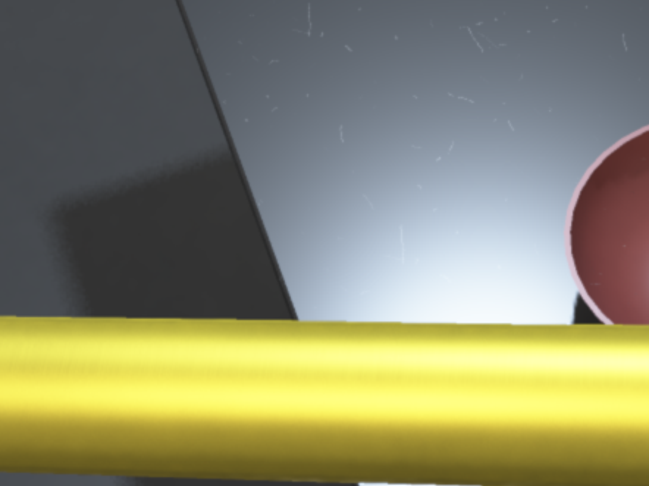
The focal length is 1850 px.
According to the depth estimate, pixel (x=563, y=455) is 61 centimeters from the camera.
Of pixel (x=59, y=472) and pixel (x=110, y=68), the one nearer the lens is pixel (x=59, y=472).
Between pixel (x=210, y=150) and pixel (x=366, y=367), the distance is 158 centimeters.
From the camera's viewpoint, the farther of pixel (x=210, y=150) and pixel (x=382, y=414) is pixel (x=210, y=150).
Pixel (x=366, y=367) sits 63 centimeters from the camera.
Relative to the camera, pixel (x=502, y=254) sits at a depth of 99 centimeters.
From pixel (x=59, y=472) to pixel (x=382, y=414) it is 13 centimeters.
